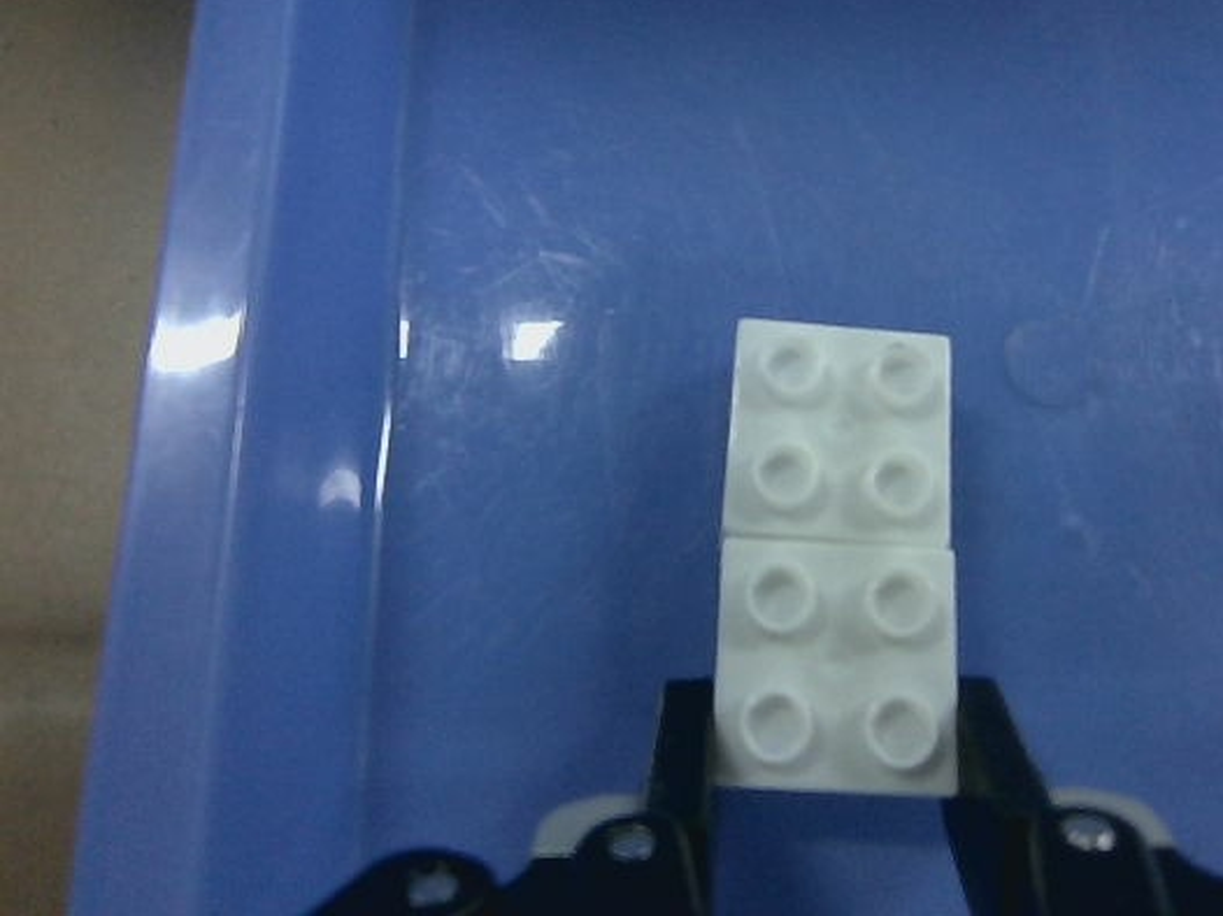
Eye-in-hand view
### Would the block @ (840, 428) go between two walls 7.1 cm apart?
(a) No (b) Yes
b

